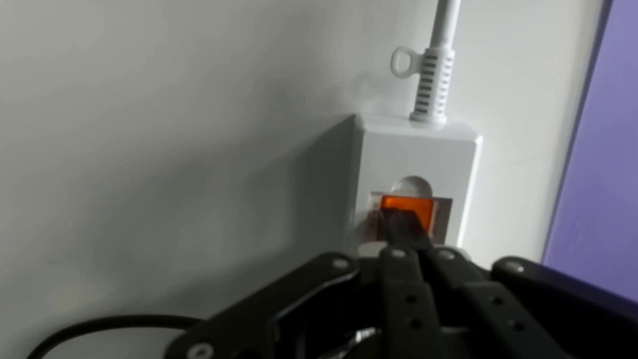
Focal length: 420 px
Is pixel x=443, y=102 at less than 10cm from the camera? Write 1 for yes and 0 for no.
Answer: 0
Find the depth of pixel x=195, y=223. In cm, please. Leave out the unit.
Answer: 22.3
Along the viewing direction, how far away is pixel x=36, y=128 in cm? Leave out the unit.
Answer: 21.4
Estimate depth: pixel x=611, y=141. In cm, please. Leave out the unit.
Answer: 19.3
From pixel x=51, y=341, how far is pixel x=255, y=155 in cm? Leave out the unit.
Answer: 17.3
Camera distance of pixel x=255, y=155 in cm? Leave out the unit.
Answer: 21.0
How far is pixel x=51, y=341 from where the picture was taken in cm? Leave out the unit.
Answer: 25.0
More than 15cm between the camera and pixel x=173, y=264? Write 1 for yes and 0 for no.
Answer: 1
